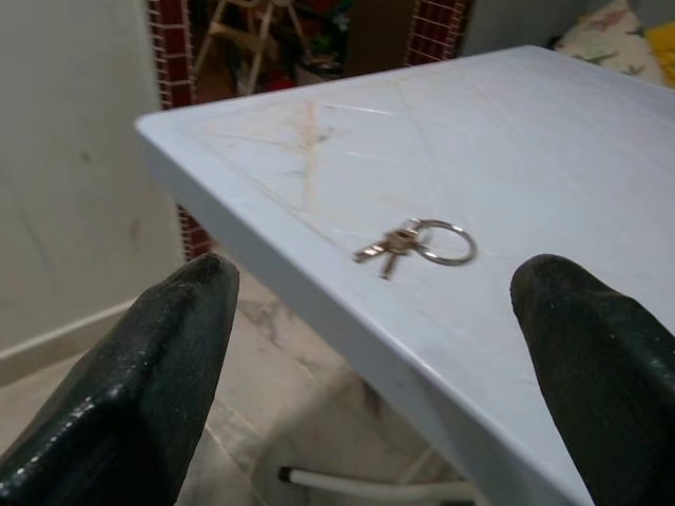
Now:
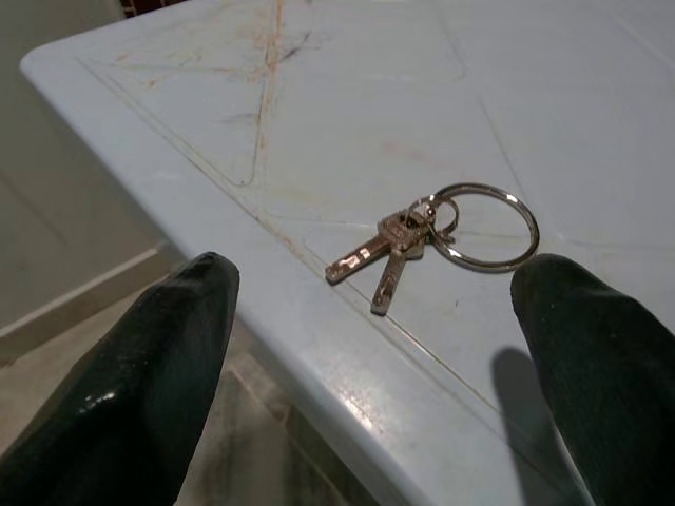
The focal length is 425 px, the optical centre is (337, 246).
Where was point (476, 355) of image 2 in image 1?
[438, 300]
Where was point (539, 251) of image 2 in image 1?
[475, 258]
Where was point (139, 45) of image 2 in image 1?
[217, 122]
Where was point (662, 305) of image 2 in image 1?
hidden
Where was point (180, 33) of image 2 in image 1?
[244, 117]
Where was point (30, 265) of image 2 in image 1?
[21, 301]
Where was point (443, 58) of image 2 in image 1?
[421, 152]
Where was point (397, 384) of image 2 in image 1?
[395, 308]
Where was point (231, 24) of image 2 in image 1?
[279, 116]
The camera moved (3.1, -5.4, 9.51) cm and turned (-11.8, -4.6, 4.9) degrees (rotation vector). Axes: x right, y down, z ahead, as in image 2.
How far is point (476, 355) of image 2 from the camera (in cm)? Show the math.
Match in image 1: (438, 300)
Lens distortion: small
With the camera's turn undone = (438, 300) rotated by (11.8, 4.6, -4.9) degrees = (475, 202)
Parallax in y = 202 - 355 = -153 px
Pixels from centre = 202 - 246 = -44 px
Depth = (focal length · move down - pixels from centre · move ahead) / parallax = (425 · (-5.4) - (-44) · 9.51) / (-153) = (-2295 - (-418.44)) / (-153) = -1876.56 / (-153) = 12.3 cm
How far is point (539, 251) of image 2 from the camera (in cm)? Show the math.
Match in image 1: (475, 258)
Lens distortion: small
With the camera's turn undone = (475, 258) rotated by (11.8, 4.6, -4.9) degrees = (514, 155)
Parallax in y = 155 - 251 = -96 px
Pixels from centre = 155 - 246 = -91 px
Depth = (focal length · move down - pixels from centre · move ahead) / parallax = (425 · (-5.4) - (-91) · 9.51) / (-96) = (-2295 - (-865.41)) / (-96) = -1429.59 / (-96) = 14.9 cm
